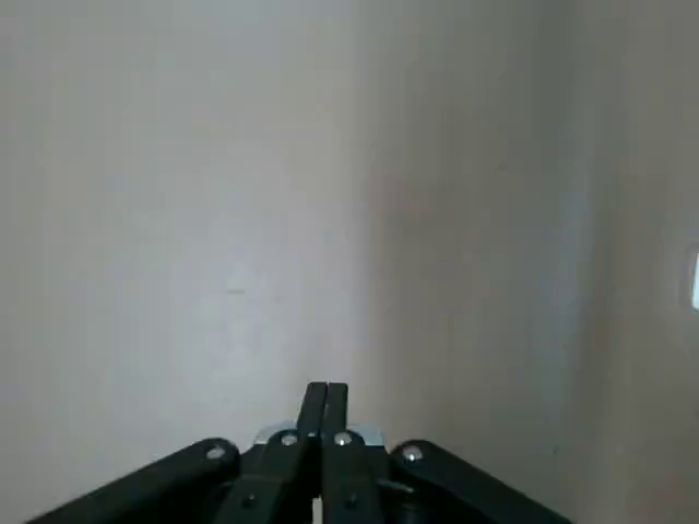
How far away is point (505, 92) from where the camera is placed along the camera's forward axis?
52.1cm

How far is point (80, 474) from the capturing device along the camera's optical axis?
552mm

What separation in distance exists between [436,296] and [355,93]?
10.71 inches

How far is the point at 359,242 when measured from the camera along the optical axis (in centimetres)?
53.5

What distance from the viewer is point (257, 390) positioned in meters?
0.55

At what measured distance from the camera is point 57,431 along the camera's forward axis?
542 millimetres

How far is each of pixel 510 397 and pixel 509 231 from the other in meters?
0.22

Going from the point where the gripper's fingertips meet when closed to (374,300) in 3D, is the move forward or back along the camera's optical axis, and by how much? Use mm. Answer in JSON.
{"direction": "forward", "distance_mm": 388}

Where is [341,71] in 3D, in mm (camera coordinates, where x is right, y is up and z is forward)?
(-12, 237, 508)

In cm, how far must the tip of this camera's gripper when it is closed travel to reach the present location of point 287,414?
43.1

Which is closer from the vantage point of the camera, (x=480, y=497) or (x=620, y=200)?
(x=480, y=497)

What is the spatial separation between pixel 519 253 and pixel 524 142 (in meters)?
0.14

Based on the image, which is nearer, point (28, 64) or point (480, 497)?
point (480, 497)

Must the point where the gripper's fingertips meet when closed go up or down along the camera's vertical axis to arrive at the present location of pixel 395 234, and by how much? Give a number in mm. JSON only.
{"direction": "up", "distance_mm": 93}

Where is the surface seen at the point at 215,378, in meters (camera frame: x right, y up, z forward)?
(-0.175, -0.142, 0.545)

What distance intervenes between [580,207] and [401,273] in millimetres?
247

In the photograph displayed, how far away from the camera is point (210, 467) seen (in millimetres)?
98

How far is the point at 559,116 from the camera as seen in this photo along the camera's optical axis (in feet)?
1.73

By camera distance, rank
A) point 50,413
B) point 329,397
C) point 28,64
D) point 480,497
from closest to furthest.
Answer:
point 480,497 < point 329,397 < point 28,64 < point 50,413

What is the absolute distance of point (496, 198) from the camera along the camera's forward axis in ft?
1.76

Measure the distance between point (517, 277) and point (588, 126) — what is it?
0.691ft

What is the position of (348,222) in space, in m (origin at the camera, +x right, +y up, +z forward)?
(-0.003, 0.057, 0.531)

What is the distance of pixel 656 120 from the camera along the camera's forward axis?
534 millimetres

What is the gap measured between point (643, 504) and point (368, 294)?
504 millimetres

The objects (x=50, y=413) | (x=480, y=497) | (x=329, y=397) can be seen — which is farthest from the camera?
(x=50, y=413)

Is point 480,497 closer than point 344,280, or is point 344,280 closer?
point 480,497

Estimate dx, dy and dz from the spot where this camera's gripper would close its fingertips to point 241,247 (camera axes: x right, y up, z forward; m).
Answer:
(-0.128, 0.077, 0.372)
